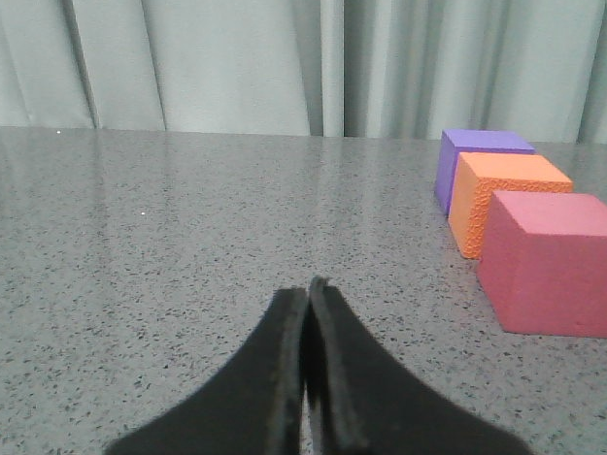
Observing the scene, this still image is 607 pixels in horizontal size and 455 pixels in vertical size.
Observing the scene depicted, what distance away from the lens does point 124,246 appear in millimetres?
338

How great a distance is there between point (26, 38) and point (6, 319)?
18.77 inches

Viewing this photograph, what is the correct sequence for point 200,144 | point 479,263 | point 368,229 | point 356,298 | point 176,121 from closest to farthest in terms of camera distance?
point 356,298 → point 479,263 → point 368,229 → point 200,144 → point 176,121

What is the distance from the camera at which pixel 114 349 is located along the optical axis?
0.786 feet

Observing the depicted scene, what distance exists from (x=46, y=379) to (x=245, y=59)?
1.563 feet

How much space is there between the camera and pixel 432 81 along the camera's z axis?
622 millimetres

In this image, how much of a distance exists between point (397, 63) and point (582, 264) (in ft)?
1.452

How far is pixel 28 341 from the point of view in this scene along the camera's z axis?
0.245m

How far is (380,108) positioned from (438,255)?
1.129 ft

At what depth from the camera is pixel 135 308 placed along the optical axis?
27.1 cm

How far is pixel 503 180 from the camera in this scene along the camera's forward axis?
0.303 meters

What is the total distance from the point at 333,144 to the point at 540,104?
0.273 metres

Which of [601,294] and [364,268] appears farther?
[364,268]

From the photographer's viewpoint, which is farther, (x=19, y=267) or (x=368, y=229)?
(x=368, y=229)

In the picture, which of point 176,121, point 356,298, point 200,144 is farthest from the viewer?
point 176,121

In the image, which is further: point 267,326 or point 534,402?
point 534,402

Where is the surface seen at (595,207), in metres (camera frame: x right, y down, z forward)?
(0.160, -0.011, 0.261)

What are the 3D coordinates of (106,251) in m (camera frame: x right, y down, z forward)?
(-0.135, 0.017, 0.330)

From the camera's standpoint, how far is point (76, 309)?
26.9 centimetres

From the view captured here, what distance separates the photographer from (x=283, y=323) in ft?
0.321

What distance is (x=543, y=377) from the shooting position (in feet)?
0.739

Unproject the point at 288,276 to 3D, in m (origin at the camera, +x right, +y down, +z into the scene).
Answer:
(-0.009, 0.031, 0.304)

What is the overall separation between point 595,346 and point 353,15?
1.606ft
